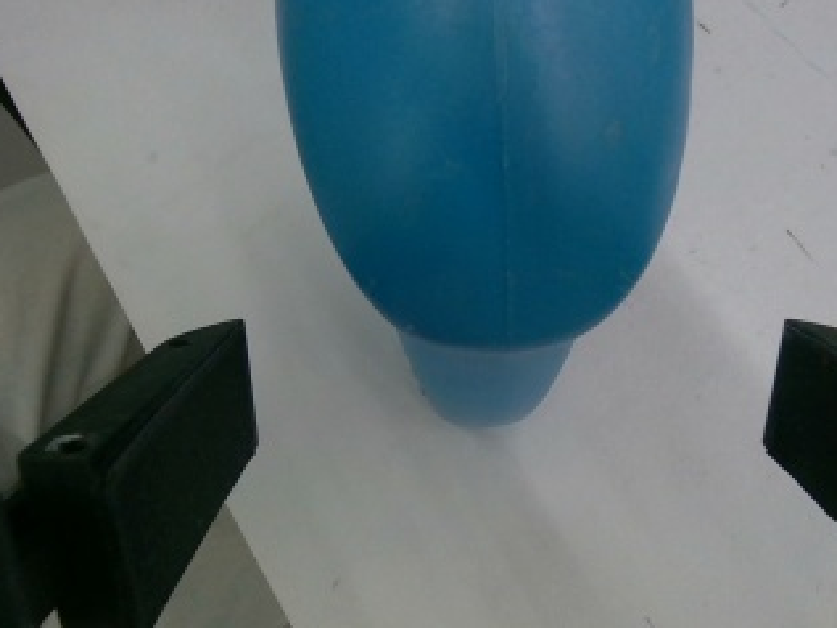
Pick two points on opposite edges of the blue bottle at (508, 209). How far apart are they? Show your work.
Physical size ~ 4.3 cm
Opposite edges: (320, 209), (669, 209)
Size in the image = 669 - 320 = 349 px
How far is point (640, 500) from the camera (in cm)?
20.4
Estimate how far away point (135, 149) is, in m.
0.250
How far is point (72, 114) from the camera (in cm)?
25.6
